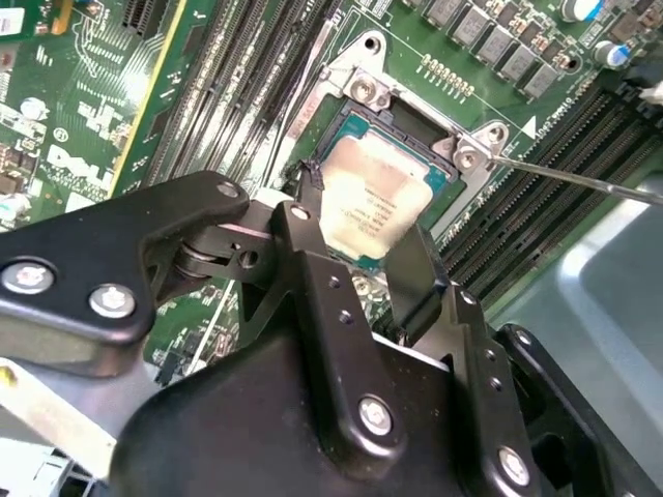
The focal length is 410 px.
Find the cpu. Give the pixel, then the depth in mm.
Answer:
(378,197), 158 mm

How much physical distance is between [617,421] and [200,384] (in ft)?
0.450

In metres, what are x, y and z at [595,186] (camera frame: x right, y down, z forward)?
(0.072, -0.016, 0.110)

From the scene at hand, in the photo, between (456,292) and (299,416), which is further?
(456,292)

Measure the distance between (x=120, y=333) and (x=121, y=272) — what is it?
0.013 metres

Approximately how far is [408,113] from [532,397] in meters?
0.100

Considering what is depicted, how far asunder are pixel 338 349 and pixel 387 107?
103 mm

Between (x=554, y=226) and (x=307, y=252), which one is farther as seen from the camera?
(x=554, y=226)

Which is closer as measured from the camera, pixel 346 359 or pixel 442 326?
pixel 346 359

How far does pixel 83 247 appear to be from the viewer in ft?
0.228

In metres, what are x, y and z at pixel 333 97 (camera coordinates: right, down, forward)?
(0.001, -0.053, 0.146)

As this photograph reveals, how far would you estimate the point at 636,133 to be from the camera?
0.148 m

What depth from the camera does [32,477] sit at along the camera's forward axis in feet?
0.680

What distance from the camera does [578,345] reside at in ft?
0.513

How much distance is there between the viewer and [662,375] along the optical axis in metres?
0.128

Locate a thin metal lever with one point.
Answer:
(580,177)

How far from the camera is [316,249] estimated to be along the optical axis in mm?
103

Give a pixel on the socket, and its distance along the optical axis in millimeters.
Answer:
(411, 142), 151 millimeters

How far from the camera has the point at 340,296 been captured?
8.6 cm

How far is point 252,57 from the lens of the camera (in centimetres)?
13.8
